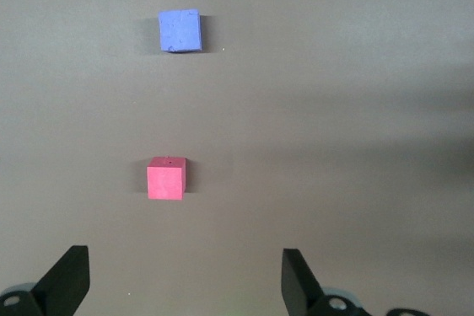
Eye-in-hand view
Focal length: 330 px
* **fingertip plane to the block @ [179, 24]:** 0.358m
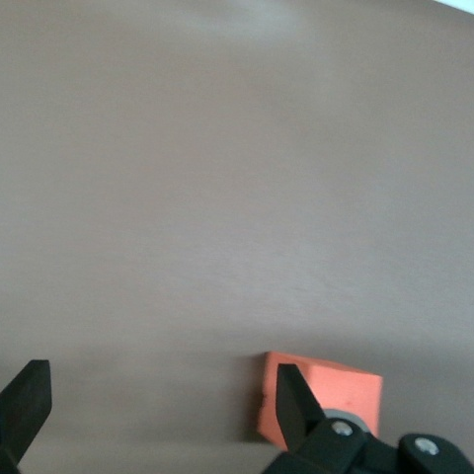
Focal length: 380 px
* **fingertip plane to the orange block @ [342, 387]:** 0.086m
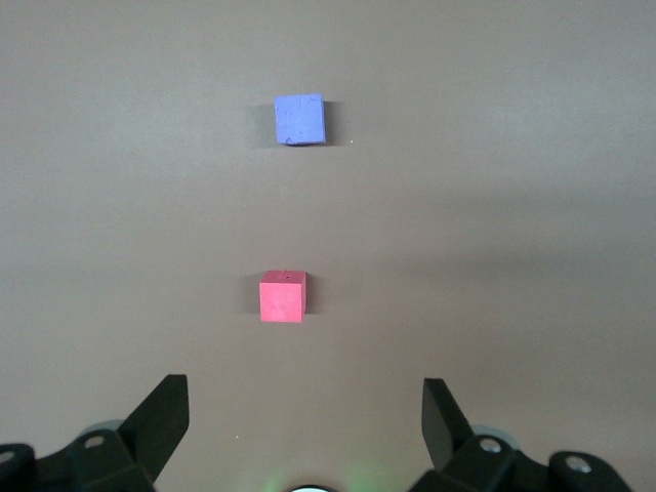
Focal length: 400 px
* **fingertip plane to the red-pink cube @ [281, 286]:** 0.400m
